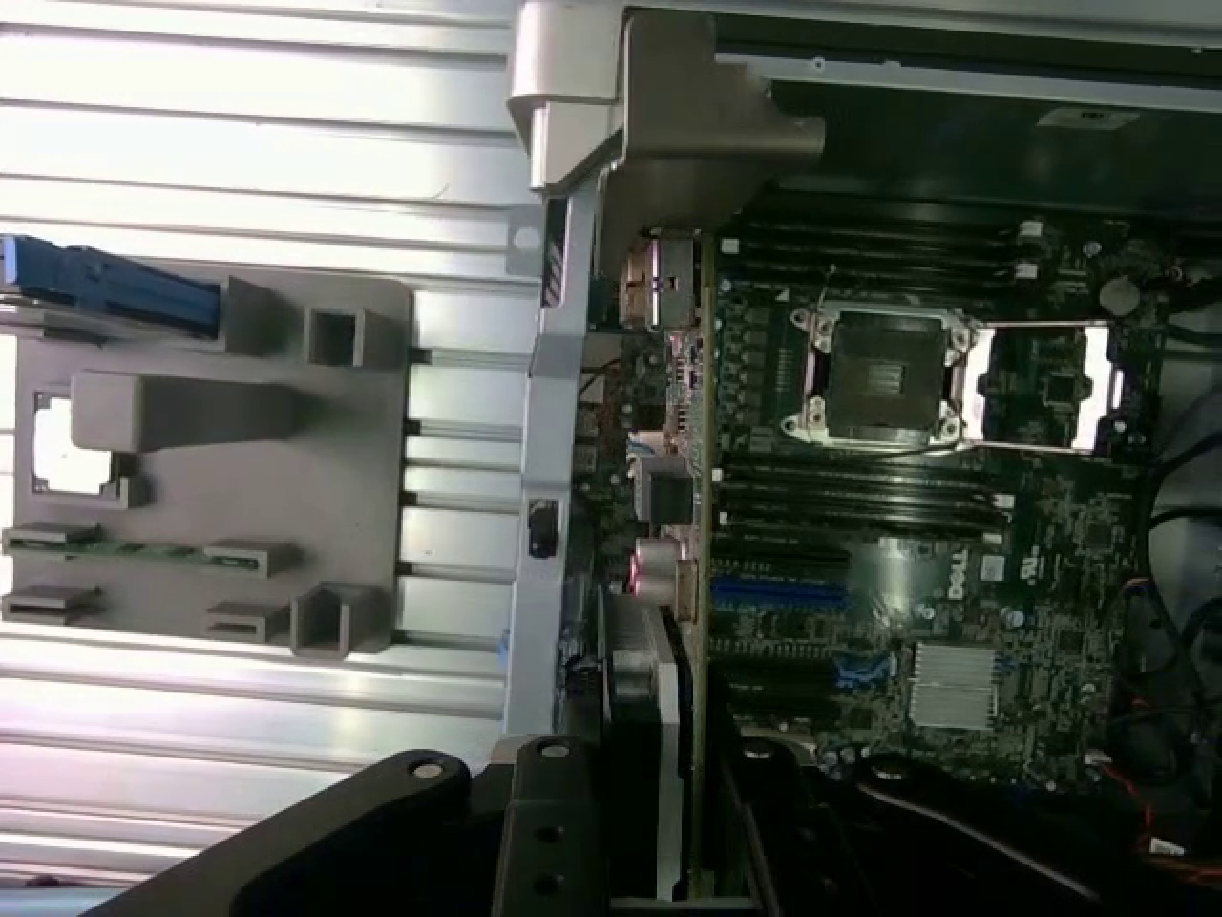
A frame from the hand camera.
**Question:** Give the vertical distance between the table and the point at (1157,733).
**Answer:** 2.0 cm.

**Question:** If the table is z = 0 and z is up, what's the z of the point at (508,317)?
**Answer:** 0.0 cm.

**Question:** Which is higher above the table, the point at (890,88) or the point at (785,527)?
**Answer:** The point at (890,88).

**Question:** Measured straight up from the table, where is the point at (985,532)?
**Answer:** 2.6 cm.

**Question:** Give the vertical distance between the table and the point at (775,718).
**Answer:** 2.0 cm.

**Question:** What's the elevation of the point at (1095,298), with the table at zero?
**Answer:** 1.6 cm.

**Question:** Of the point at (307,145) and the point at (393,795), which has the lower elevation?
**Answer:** The point at (307,145).

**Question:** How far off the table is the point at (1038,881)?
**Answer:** 33.3 cm.

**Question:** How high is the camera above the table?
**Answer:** 41.2 cm.

